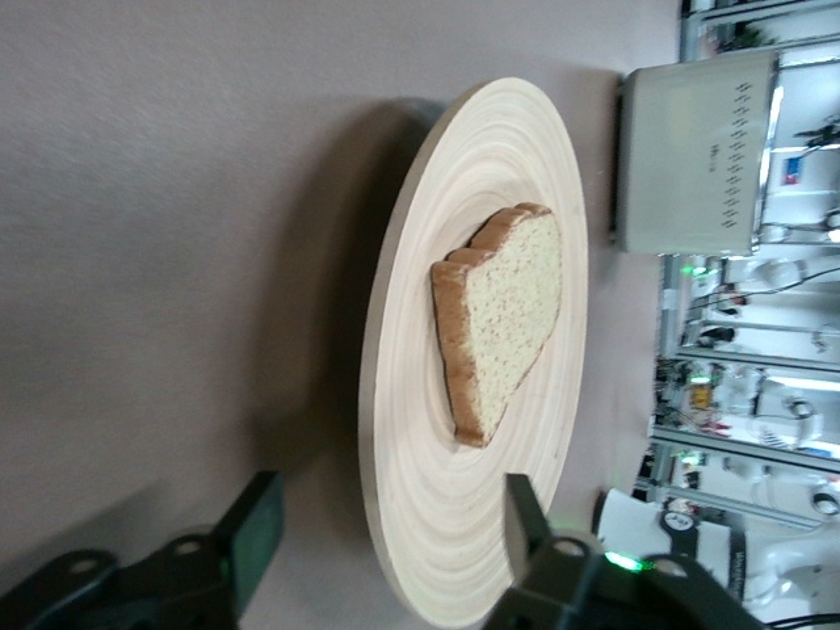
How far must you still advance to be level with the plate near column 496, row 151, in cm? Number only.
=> 13.2
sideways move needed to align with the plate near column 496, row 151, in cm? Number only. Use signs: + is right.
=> 5.1
